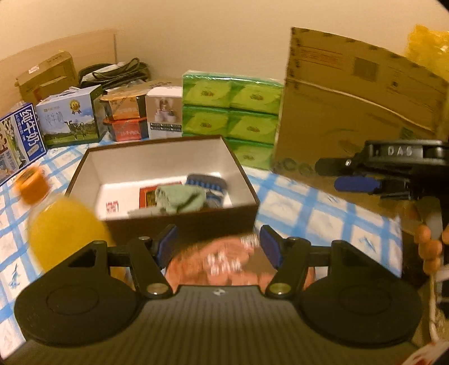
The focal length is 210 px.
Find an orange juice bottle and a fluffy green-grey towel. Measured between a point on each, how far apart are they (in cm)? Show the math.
Orange juice bottle: pixel (61, 226), depth ~ 13.4 cm
Fluffy green-grey towel: pixel (175, 198), depth ~ 37.8 cm
Difference in the image plane ~ 5.1 cm
Depth difference = 37.8 - 13.4 = 24.4 cm
Straight-line distance = sqrt(difference in the image plane**2 + depth difference**2) = sqrt(5.1**2 + 24.4**2) = 24.9 cm
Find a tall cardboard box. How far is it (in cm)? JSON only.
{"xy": [350, 91], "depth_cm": 35.7}
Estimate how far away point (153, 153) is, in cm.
48.9
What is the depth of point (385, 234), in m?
0.390
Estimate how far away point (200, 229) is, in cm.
31.6
